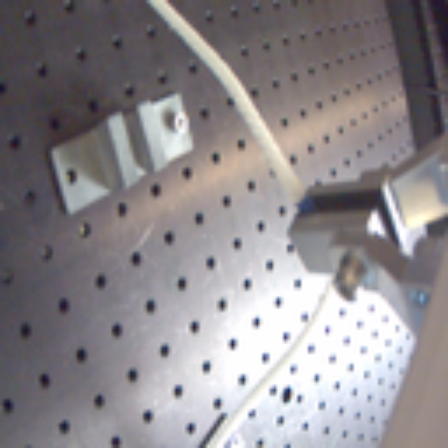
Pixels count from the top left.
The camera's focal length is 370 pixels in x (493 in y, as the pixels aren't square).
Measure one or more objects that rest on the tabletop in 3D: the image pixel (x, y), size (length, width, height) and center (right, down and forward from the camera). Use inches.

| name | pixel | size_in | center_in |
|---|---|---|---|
| gray metal bracket | [124, 148] | [3.5, 1.2, 1.1] | [-2.0, -1.3, 8.0] |

